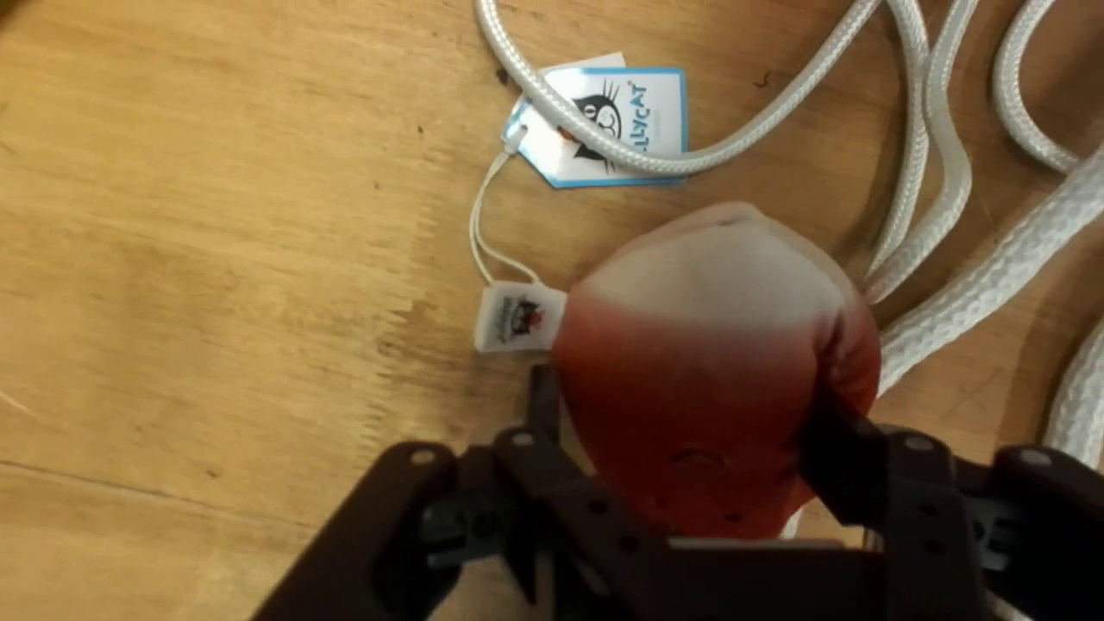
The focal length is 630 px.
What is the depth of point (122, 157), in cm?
17.9
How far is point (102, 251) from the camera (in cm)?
18.1
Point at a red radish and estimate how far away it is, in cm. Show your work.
Pixel: (718, 317)
Edges: (602, 265), (794, 439)
Size in the image = sqrt((794 - 602)^2 + (439 - 265)^2) = 259 px
Real size: about 6.0 cm
Depth = focal length * real size / size in the image = 630 * 6.0 / 259 = 14.6 cm
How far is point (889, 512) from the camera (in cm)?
9.4
